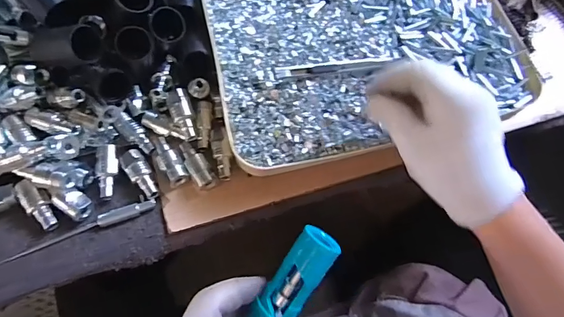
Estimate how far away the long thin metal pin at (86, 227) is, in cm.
35.4
